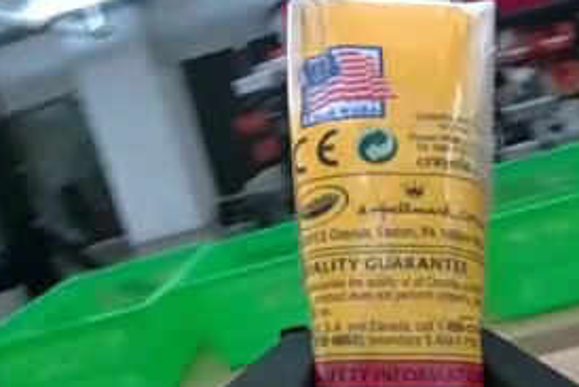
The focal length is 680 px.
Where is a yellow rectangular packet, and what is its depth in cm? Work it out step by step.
Pixel: (387, 56)
Opposite edges: (312, 304), (481, 304)
Size in the image = 481 - 312 = 169 px
True size ~ 2.3 cm
Depth = focal length * true size / size in the image = 680 * 2.3 / 169 = 9.3 cm
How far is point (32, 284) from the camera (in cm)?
76.4
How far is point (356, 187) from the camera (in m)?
0.092
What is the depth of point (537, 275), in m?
0.334
